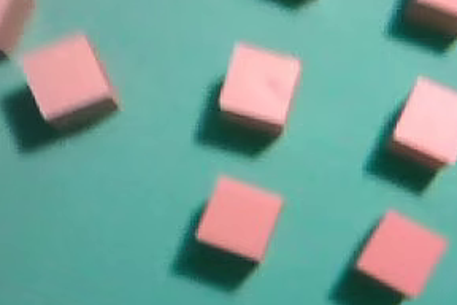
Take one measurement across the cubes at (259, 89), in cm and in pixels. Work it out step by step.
Physical size ≈ 3.1 cm
Endpoints: (223, 79), (292, 99)
Size in the image = sqrt((292 - 223)^2 + (99 - 79)^2) = 72 px
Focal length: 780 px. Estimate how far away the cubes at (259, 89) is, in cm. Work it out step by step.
Depth = focal length * physical size / size in the image = 780 * 3.1 / 72 = 33.6 cm
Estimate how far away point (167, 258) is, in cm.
35.9
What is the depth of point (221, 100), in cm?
34.3
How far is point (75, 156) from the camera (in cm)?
36.2
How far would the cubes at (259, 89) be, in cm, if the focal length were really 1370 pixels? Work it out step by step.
Depth = focal length * physical size / size in the image = 1370 * 3.1 / 72 = 59.0 cm
